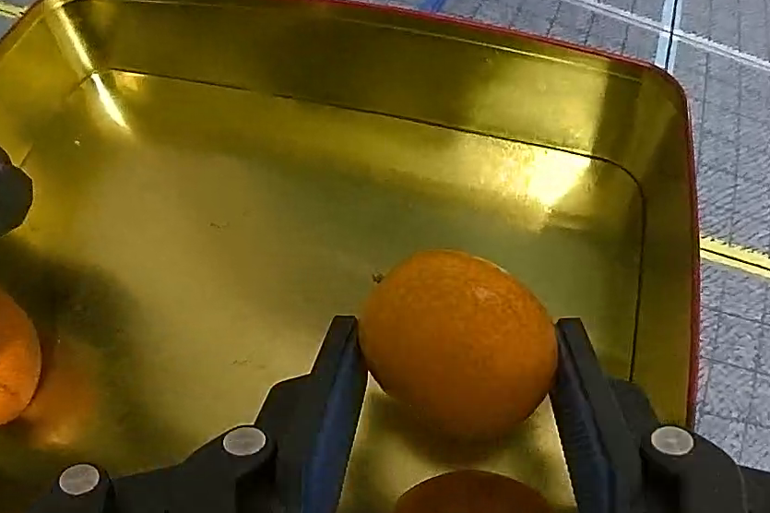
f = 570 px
(1) Where would the gold tray located at (230, 159) land, bottom or top, once the image is given a quarter-turn counterclockwise?
Solution: bottom
(2) For the slowest grab of the gold tray located at (230, 159), should the gripper parked at the right or left edge of the picture be used?
Solution: right
